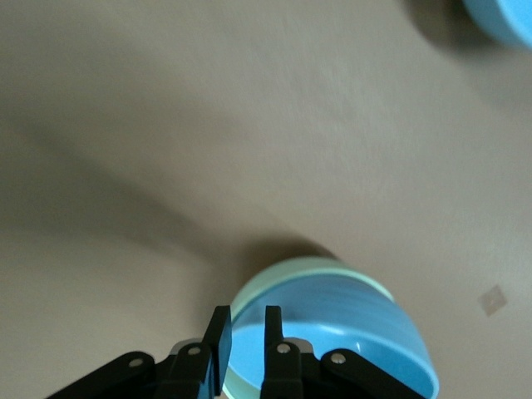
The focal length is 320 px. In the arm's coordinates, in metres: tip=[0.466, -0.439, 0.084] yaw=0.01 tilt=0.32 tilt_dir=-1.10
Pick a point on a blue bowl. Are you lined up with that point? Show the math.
Blue bowl: at (337, 307)
Spot straight below the gripper: (237, 242)
Offset right in the picture ≈ 0.049 m
Offset up in the picture ≈ 0.001 m
Picture right, in the arm's axes = (cos(yaw), sin(yaw)) = (cos(0.01), sin(0.01)) = (1.000, 0.010)
Picture up, in the arm's axes = (-sin(yaw), cos(yaw)) = (-0.010, 1.000)
Move = offset right × picture right + offset up × picture up = 0.049 × (1.000, 0.010) + 0.001 × (-0.010, 1.000) = (0.049, 0.001) m
Goal = tip + move = (0.466, -0.439) + (0.049, 0.001) = (0.515, -0.438) m
Length of the move = √(0.049² + 0.001²) = 0.049 m
Lined up (within 0.02 m)? 0.049 ≥ 0.02, so no
